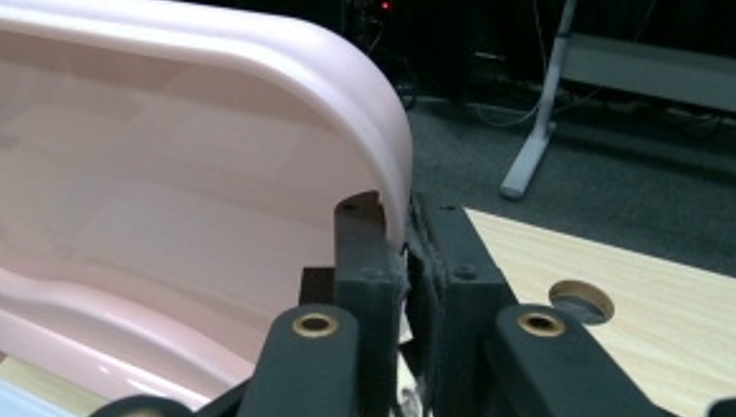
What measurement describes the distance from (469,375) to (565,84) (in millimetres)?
2030

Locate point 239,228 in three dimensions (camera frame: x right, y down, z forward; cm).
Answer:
(-4.2, 0.6, 17.5)

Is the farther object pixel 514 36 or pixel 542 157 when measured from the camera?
pixel 514 36

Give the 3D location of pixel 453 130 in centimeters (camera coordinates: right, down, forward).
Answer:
(30.8, -28.3, 199.6)

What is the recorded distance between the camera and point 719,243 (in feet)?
4.969

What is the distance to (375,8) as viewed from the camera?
7.003ft

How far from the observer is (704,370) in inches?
15.41

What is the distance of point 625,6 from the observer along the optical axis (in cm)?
172.8

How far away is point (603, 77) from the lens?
1.709m

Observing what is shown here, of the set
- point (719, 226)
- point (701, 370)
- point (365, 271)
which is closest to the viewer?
point (365, 271)

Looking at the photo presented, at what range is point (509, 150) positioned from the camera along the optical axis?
1882 mm

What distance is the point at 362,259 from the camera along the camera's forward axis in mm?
85

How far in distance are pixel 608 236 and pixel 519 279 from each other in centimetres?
118.8

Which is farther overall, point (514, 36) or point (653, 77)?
point (514, 36)

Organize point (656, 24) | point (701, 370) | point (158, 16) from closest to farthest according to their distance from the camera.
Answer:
1. point (158, 16)
2. point (701, 370)
3. point (656, 24)

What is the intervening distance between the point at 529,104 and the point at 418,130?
44.7cm

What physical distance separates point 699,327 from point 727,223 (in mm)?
1392

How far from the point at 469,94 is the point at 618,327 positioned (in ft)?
5.853

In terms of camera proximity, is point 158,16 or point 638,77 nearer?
point 158,16

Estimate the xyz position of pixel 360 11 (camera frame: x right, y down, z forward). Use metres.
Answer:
(-0.031, -0.748, 2.075)

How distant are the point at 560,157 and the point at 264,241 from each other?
71.49 inches

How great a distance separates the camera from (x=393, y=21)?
2.193 m

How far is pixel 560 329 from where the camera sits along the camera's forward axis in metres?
0.072
